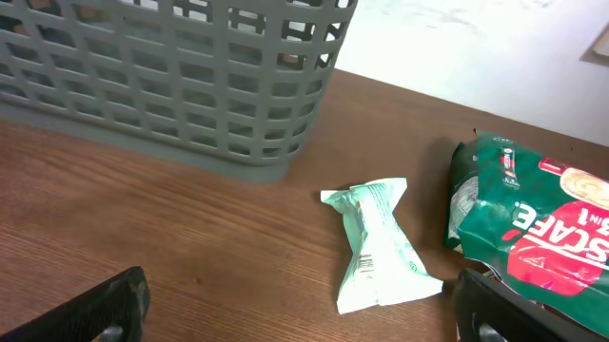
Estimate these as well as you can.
(1) Which lies at a greater distance from the gripper's fingertips, the basket @ (183, 80) or the pale green packet?
(A) the basket
(B) the pale green packet
Solution: A
(2) Moving the Nescafe bag @ (529, 218) horizontally to reach the pale green packet: right or left?
(A) left
(B) right
Solution: A
(3) To get the basket @ (183, 80) to the Nescafe bag @ (529, 218), which way does it have to go in the frame: down or up?
(A) up
(B) down
Solution: B
(4) Does pushing the gripper 7 centimeters ahead make its fingertips overshoot the Nescafe bag @ (529, 218)?
(A) No
(B) Yes
Solution: A
